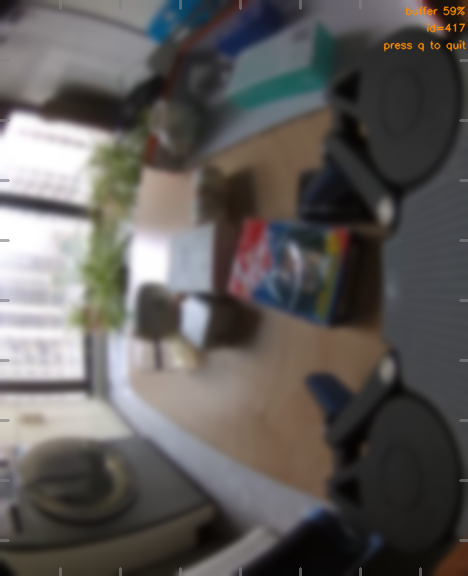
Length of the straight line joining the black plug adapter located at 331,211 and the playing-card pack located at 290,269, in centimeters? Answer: 4.4
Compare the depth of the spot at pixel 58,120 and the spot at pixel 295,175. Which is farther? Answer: spot at pixel 58,120
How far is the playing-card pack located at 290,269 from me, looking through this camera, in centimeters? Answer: 16.4
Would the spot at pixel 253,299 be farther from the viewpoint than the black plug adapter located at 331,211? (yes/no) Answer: Yes.
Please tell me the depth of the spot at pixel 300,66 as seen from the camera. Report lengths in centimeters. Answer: 14.7
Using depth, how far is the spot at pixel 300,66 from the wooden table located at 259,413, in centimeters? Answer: 27.2
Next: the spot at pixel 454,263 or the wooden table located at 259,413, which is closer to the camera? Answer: spot at pixel 454,263
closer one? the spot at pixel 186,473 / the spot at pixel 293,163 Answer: spot at pixel 293,163
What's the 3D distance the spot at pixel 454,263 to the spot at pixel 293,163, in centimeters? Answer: 17.7
